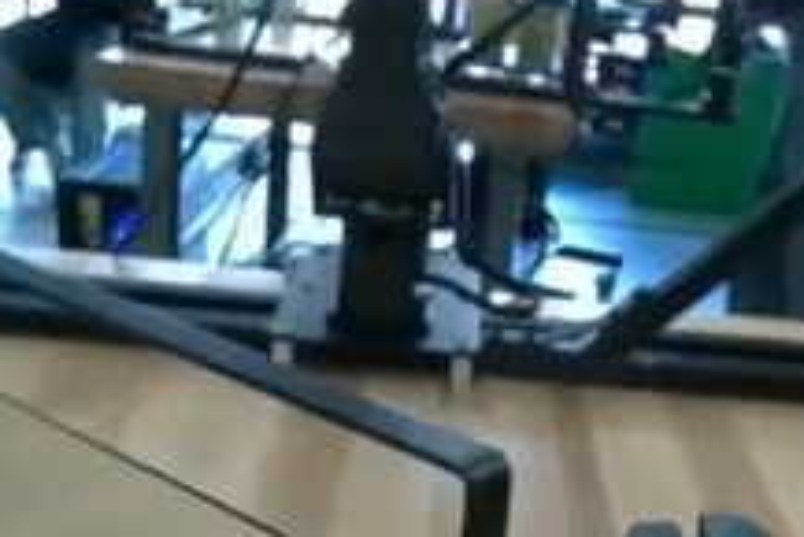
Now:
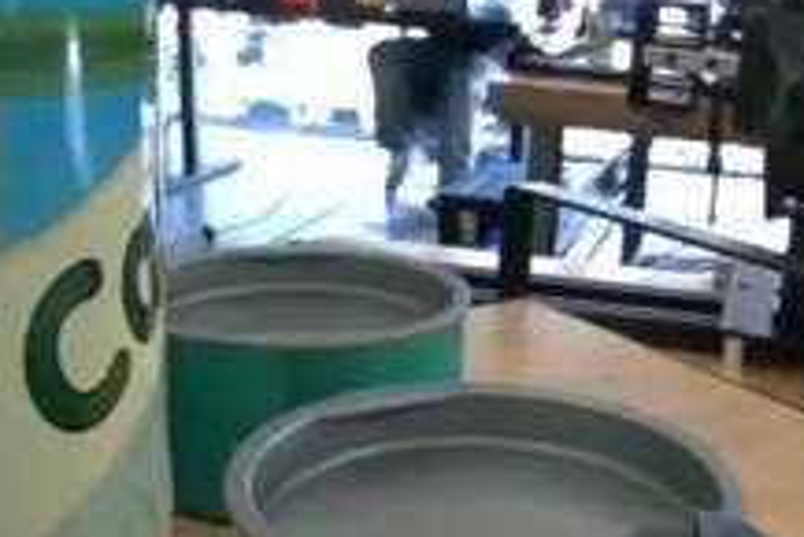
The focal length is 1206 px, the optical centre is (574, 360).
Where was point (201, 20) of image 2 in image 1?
out of view
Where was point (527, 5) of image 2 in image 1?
out of view
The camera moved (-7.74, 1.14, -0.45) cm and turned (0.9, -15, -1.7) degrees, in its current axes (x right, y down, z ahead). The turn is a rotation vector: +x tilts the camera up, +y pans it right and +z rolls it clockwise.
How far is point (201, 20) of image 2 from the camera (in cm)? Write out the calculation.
Same point in image 1: out of view, so can't triangulate
Depth by eye ≈ 439.1 cm
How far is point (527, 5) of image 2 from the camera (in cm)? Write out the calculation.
Same point in image 1: out of view, so can't triangulate
Depth by eye ≈ 378.5 cm
